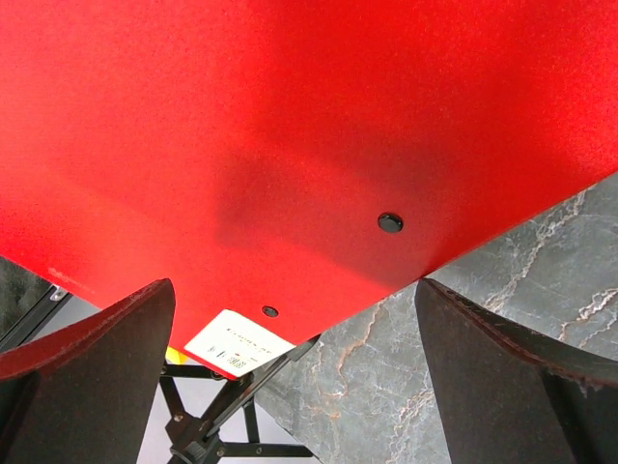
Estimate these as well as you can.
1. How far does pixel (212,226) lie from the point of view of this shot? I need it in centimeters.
16.0
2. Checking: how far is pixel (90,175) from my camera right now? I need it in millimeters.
157
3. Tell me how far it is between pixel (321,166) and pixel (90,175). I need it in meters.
0.094
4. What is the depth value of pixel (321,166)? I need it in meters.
0.122
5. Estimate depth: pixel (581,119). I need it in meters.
0.091
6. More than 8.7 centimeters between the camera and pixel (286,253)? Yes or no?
yes
